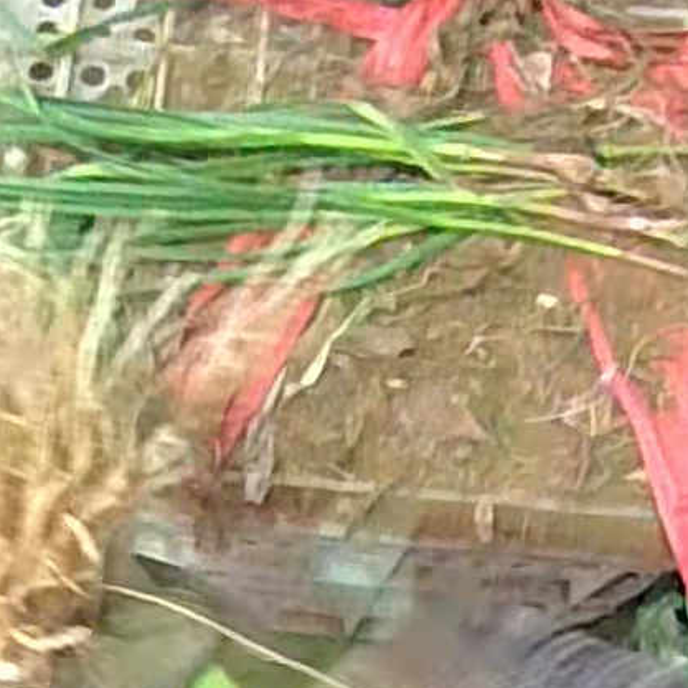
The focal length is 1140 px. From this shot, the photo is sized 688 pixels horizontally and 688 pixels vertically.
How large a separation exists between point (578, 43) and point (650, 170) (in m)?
0.074

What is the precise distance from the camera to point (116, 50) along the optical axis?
536 mm

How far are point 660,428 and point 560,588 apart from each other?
12.8 cm

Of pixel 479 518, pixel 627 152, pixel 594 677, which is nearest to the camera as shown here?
pixel 594 677

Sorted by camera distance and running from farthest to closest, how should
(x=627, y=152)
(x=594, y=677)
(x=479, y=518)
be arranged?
(x=627, y=152) > (x=479, y=518) > (x=594, y=677)

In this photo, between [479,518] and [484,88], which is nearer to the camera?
[479,518]

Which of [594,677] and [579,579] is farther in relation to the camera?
[579,579]

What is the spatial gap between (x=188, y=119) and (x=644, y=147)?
0.193m

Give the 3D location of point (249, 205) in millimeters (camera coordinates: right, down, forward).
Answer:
(-40, -58, 488)

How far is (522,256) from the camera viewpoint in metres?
0.486

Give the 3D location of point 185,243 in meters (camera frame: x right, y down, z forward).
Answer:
(-0.067, -0.042, 0.483)

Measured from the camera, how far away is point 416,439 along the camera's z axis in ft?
1.509

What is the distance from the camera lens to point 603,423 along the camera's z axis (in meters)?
0.469

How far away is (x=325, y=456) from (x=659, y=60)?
0.240m

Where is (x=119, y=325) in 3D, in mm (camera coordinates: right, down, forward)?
(-93, -8, 468)

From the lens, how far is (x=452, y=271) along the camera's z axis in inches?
19.04

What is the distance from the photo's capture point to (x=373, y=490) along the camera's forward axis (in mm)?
450

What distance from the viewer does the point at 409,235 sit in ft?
1.592

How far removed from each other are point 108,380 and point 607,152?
23.0 cm

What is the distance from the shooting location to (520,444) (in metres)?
0.461

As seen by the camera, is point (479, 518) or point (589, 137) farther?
point (589, 137)

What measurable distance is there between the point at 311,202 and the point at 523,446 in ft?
0.439

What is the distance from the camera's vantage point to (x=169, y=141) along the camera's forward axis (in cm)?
49.1
